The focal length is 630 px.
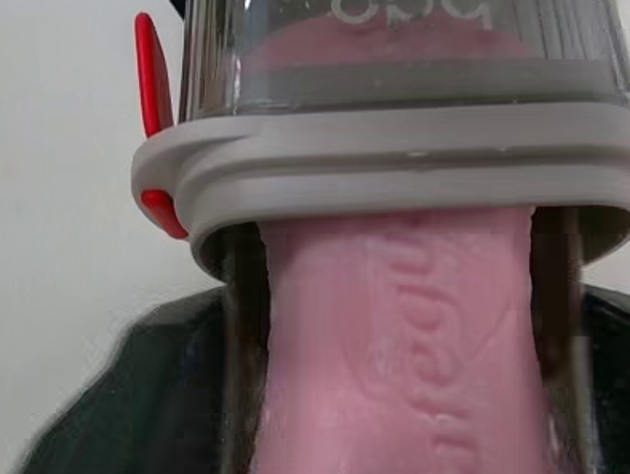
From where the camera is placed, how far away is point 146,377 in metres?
0.07

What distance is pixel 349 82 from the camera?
0.08 metres

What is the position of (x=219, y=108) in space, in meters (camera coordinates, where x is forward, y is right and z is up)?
(0.081, -0.012, 0.016)

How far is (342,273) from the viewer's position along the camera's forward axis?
78 millimetres

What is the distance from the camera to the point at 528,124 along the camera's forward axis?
0.242 feet

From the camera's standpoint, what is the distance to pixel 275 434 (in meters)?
0.08

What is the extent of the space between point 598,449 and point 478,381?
0.03 m

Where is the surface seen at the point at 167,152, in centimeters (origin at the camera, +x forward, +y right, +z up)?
(7.9, -1.8, 1.0)

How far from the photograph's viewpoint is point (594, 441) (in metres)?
0.09

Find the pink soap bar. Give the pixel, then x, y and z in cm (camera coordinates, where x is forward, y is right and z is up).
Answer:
(408, 404), at (7.3, 1.1, -2.0)

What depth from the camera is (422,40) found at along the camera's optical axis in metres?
0.08

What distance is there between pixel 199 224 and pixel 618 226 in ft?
0.19

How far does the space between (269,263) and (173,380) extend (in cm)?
2.0

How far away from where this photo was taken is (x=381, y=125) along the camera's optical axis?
7.6 centimetres
